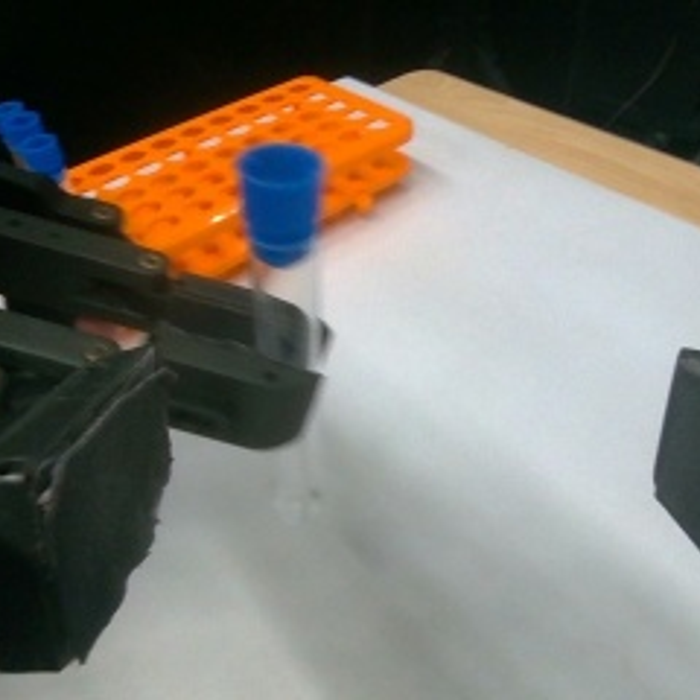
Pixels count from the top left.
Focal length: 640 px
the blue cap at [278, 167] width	1.3 centimetres.
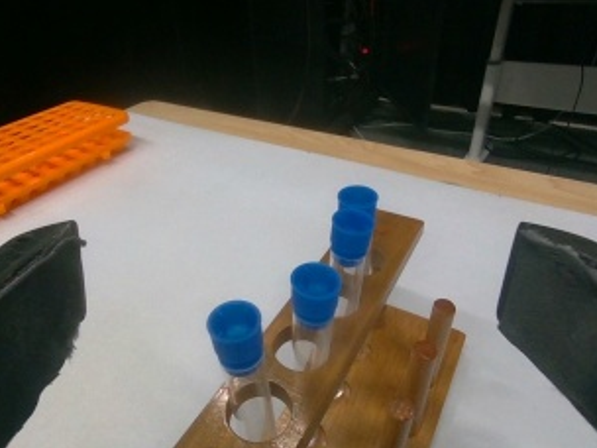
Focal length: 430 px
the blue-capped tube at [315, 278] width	1.3 centimetres.
